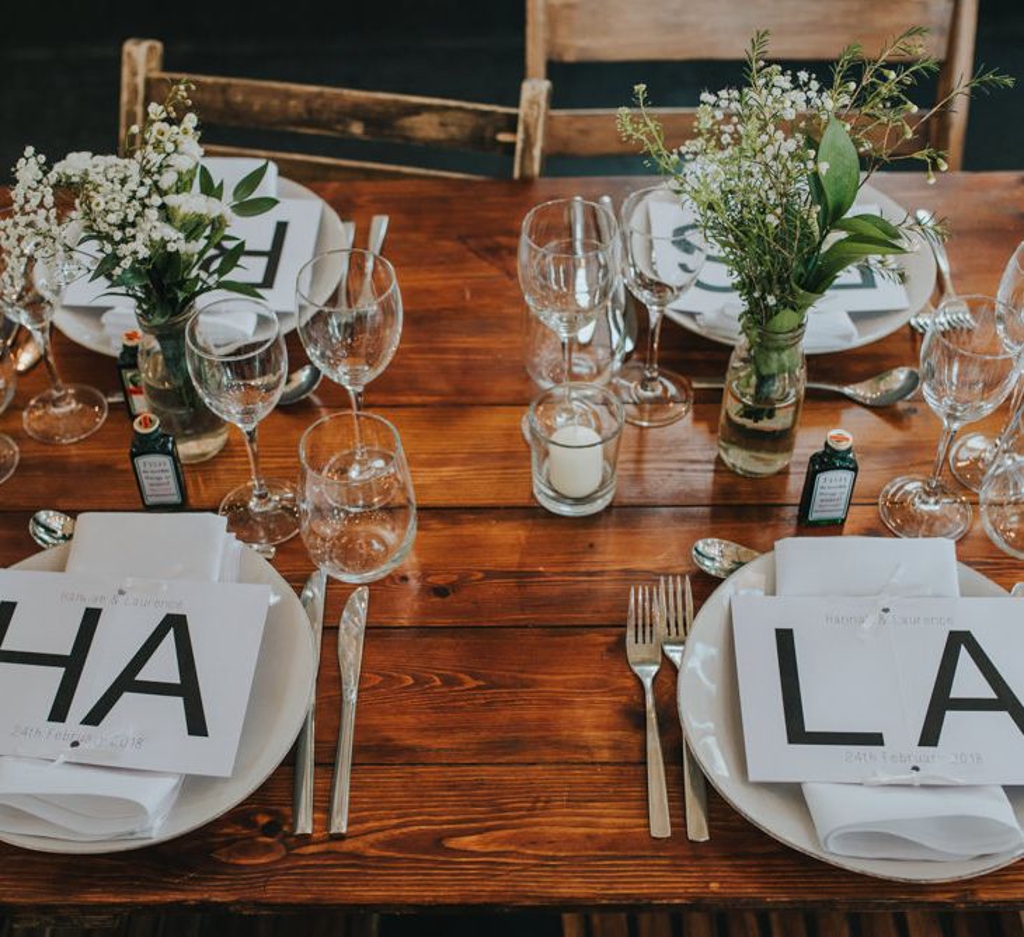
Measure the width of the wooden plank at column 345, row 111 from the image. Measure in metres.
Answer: 0.049 metres.
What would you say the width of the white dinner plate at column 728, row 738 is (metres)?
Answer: 0.242 metres.
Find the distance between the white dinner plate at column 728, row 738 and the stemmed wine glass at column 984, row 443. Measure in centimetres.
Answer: 39.7 centimetres.
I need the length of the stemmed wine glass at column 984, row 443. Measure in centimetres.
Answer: 20.5 centimetres.
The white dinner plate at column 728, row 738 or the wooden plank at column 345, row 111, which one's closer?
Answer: The white dinner plate.
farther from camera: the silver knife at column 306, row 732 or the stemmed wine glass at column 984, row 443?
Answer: The stemmed wine glass.
